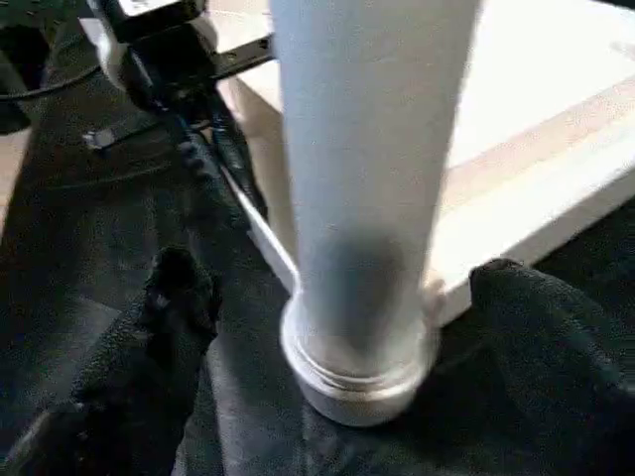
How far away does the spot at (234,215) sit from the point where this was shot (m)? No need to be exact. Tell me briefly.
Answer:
The depth is 0.22 m.
